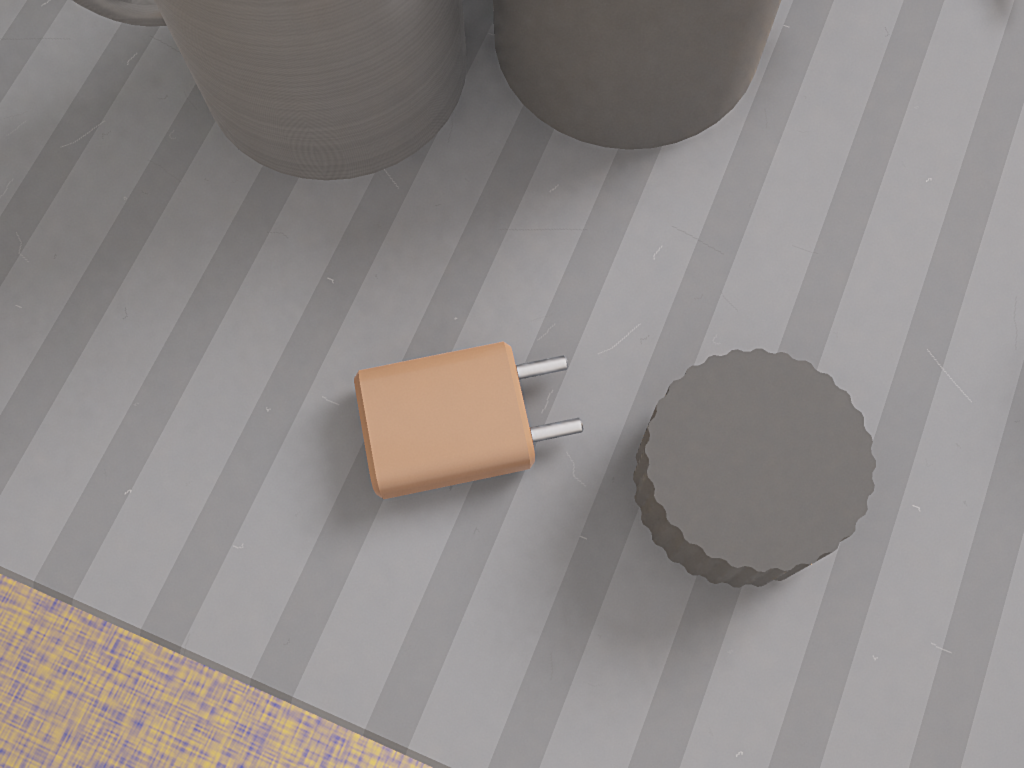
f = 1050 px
The camera sees the spot at <652, 123> at a depth of 32 cm.
The range offset of the spot at <722, 259> beyond the cap at <753, 468> is 5 cm.
Between the spot at <466, 27> and the charger at <451, 418>, the nearer to the camera turns out to be the charger at <451, 418>.
The front-to-back separation from the spot at <584, 98> back to the spot at <145, 658> is 71 cm.
The depth at the spot at <353, 687> is 28 cm.
